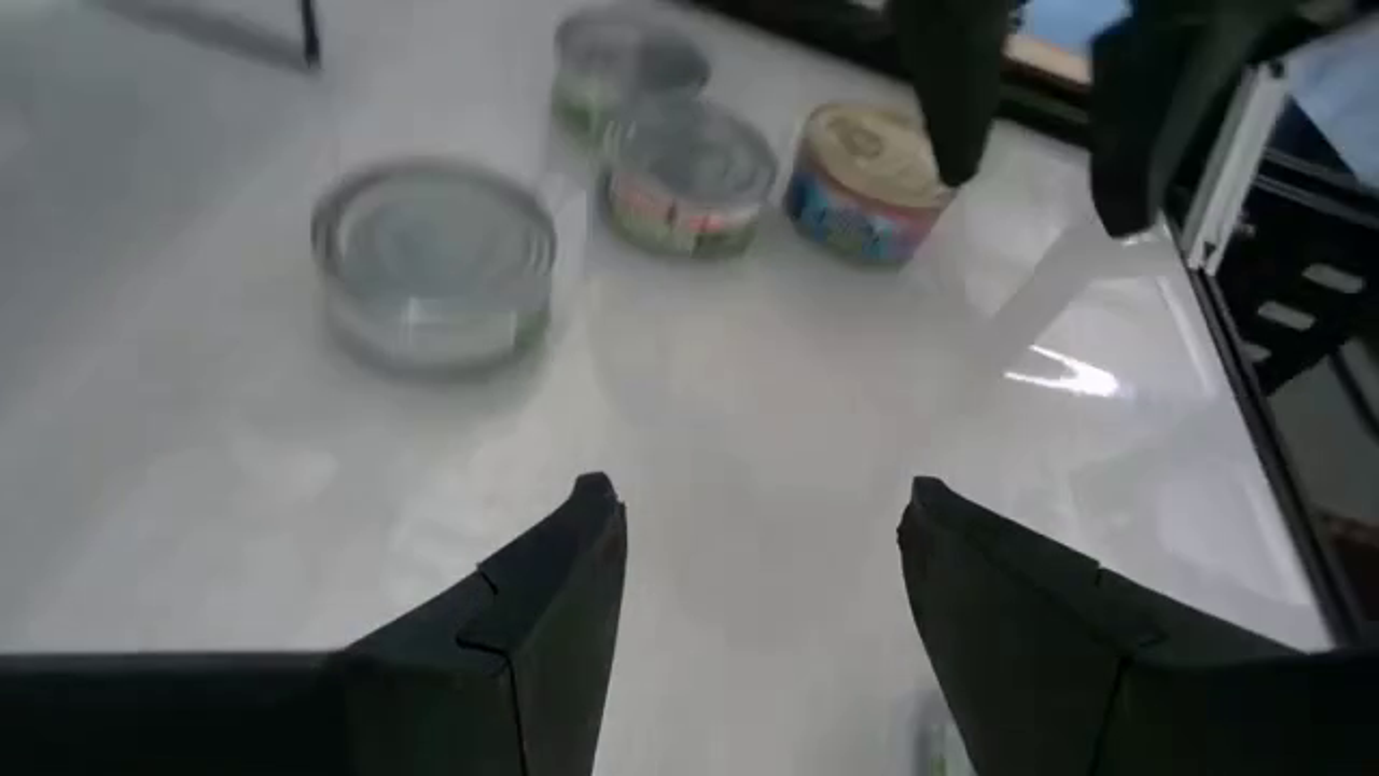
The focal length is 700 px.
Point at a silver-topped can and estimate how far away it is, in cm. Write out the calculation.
Position in the image: (692, 160)
Edge pixels: (606, 177), (774, 177)
Apparent size = 774 - 606 = 168 px
True size ≈ 7.9 cm
Distance = focal length · true size / apparent size = 700 · 7.9 / 168 = 32.9 cm
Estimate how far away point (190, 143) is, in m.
0.30
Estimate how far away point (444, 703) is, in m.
0.05
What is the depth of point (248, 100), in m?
0.33
